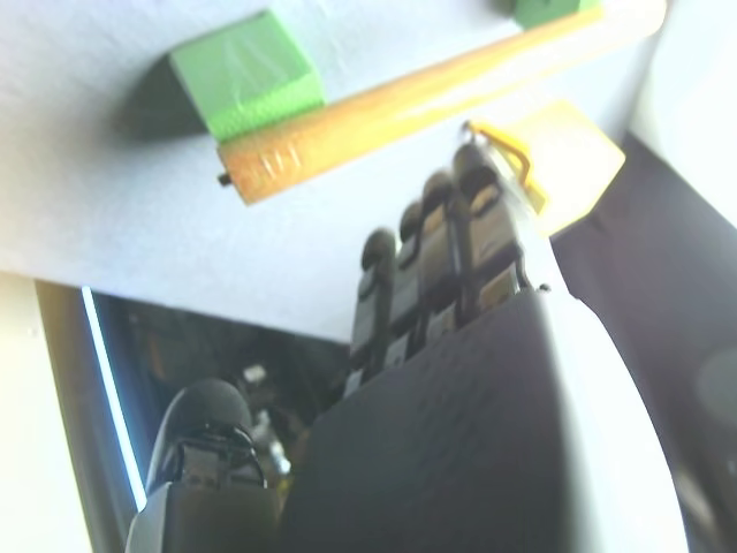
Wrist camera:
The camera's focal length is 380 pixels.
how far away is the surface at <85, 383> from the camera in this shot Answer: ~52.8 centimetres
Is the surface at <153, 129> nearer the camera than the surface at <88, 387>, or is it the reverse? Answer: The surface at <153, 129>
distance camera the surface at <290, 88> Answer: ~17.3 centimetres
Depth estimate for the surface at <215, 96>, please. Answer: ~17.4 centimetres
